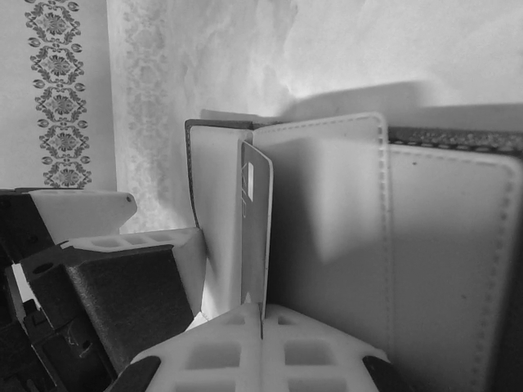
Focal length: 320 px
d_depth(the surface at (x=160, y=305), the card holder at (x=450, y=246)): 3 inches
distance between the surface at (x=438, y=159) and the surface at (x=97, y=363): 5 inches
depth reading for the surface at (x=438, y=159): 2 inches
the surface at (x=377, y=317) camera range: 3 inches
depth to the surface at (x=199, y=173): 6 inches
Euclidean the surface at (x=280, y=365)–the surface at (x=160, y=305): 3 inches
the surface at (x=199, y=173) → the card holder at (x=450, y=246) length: 5 inches
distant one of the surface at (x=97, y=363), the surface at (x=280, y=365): the surface at (x=97, y=363)
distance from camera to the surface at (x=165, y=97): 9 inches
